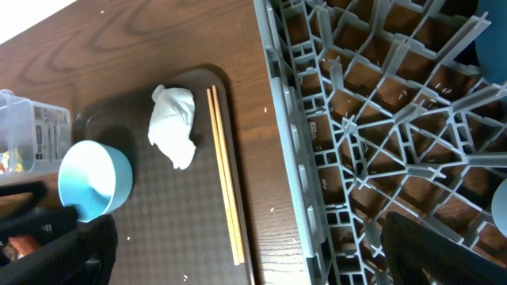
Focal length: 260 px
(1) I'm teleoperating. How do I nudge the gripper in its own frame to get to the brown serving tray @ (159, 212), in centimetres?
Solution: Shift 13.8 centimetres to the left, 18.5 centimetres down and 23.2 centimetres forward.
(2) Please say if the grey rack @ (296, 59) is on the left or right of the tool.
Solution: Right, judging by the image.
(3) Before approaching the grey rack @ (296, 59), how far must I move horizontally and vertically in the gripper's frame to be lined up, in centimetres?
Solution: To line the gripper up with the grey rack @ (296, 59) in its own frame, it should move 5.3 centimetres to the right and 3.2 centimetres up.
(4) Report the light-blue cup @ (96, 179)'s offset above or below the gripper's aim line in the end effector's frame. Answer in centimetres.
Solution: The gripper's vertical error to the light-blue cup @ (96, 179), expressed in its own frame, is 16.3 centimetres down.
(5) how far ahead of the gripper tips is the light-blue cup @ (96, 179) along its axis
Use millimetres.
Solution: 287 millimetres forward.
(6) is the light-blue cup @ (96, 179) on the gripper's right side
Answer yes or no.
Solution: no
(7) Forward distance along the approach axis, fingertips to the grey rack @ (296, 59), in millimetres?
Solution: Looks like 251 millimetres.
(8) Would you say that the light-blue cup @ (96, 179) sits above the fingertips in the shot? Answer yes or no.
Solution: Yes.
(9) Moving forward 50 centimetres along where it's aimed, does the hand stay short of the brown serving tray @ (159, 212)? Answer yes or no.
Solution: no
